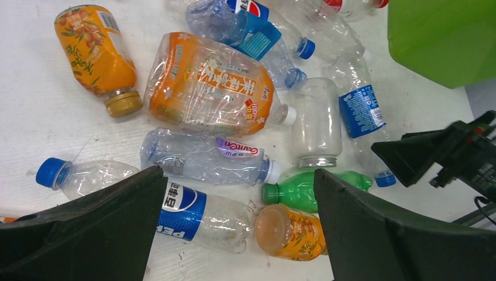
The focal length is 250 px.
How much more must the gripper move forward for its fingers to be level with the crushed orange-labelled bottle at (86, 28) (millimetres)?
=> 176 mm
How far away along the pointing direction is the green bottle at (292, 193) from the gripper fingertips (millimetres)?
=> 87 mm
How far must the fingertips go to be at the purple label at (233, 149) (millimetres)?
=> 194 mm
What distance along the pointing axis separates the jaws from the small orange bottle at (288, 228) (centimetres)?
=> 3.0 cm
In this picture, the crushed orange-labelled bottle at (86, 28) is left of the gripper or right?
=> left
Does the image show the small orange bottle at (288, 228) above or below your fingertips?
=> below
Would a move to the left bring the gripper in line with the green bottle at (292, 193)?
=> nope
